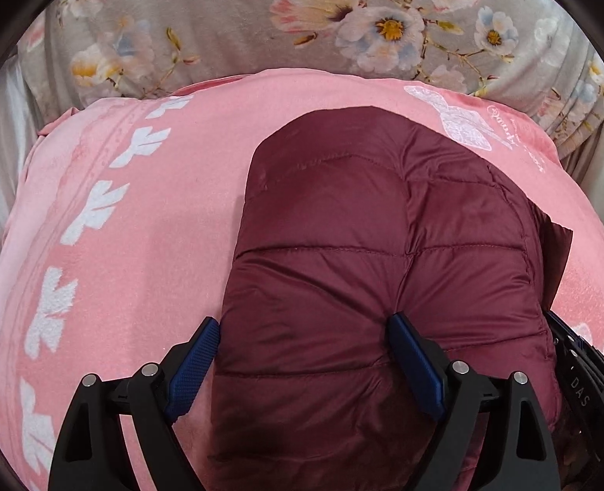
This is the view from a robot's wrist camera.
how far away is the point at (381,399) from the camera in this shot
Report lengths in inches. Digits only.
3.3
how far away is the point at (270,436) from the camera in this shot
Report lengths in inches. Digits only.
3.0
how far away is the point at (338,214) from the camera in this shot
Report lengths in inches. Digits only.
4.6
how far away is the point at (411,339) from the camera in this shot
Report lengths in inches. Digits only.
3.3
